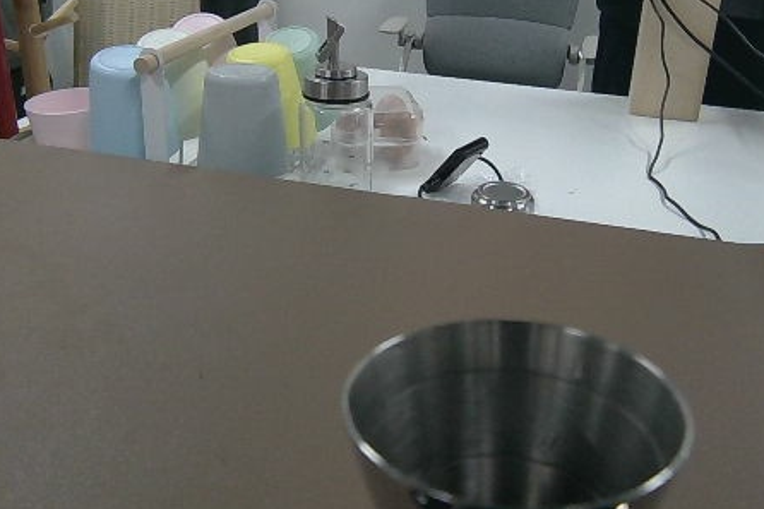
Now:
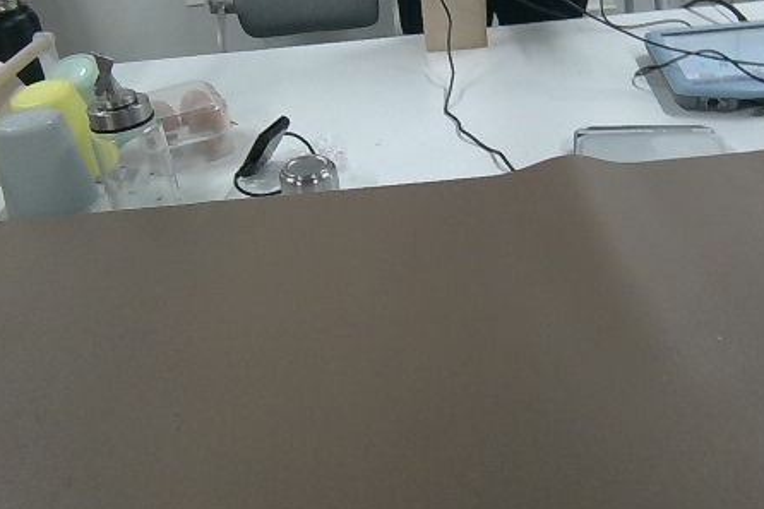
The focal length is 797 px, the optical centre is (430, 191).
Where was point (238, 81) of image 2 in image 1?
[433, 100]
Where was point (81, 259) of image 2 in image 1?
[268, 221]
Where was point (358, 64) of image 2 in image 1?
[555, 110]
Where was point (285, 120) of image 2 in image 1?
[484, 142]
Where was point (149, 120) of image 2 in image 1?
[361, 101]
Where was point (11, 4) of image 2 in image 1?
out of view
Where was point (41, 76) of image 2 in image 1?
[257, 40]
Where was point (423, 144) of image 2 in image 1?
[623, 203]
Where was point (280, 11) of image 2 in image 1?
[464, 55]
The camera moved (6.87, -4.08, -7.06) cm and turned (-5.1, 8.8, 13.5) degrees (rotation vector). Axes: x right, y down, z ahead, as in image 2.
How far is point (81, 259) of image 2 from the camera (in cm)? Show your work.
Match in image 1: (268, 221)
Lens distortion: small
Without the rotation = (268, 221) rotated by (5.1, -8.8, -13.5) degrees = (141, 204)
Disparity in x = 141 - 81 = 60 px
Pixels from centre = 141 - 430 = -289 px
Depth = (focal length × move right - pixels from centre × move ahead) / disparity = (797 × 6.87 - (-289) × (-7.06)) / 60 = (5475.39 - 2040.34) / 60 = 3435.05 / 60 = 57.3 cm
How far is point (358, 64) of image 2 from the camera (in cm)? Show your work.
Match in image 1: (555, 110)
Lens distortion: small
Without the rotation = (555, 110) rotated by (5.1, -8.8, -13.5) degrees = (403, 26)
Disparity in x = 403 - 358 = 45 px
Pixels from centre = 403 - 430 = -27 px
Depth = (focal length × move right - pixels from centre × move ahead) / disparity = (797 × 6.87 - (-27) × (-7.06)) / 45 = (5475.39 - 190.62) / 45 = 5284.77 / 45 = 117.4 cm
